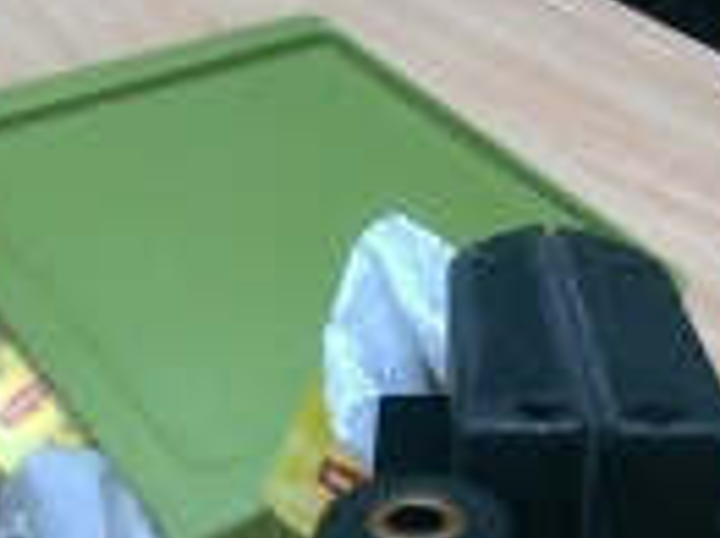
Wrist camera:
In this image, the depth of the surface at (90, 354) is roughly 0.210 metres.
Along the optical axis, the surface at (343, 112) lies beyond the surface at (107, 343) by 0.073 metres.
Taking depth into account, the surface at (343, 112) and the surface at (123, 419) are 0.117 metres apart.
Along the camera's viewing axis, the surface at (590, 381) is 0.087 metres out.
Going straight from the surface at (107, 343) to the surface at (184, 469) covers 0.037 metres.
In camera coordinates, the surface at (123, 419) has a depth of 0.198 metres.
